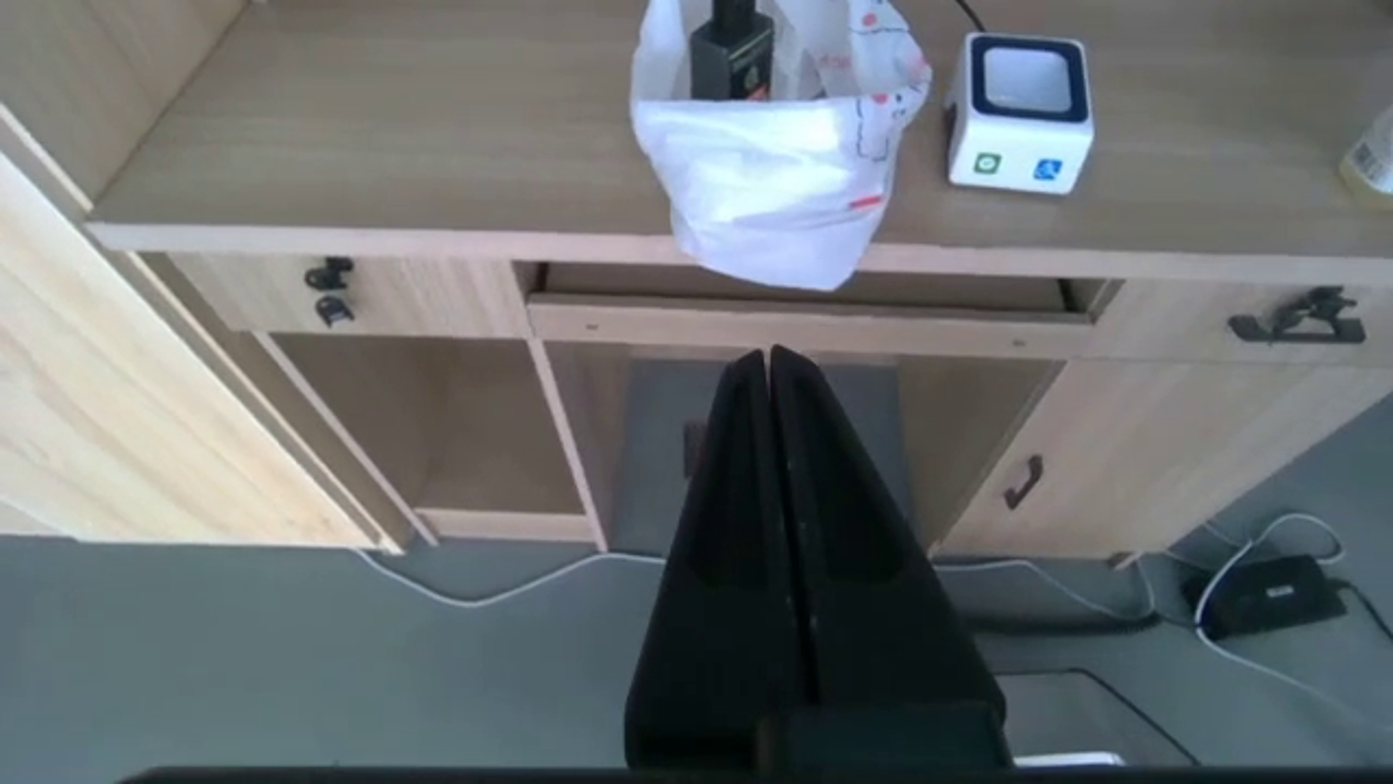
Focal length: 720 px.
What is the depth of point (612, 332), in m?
0.659
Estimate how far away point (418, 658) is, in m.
1.066
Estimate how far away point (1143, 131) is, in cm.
60.9
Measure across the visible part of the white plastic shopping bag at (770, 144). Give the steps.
True size: about 18.4 cm
Endpoints: (640, 144), (897, 144)
Size in the image = 897 - 640 = 257 px
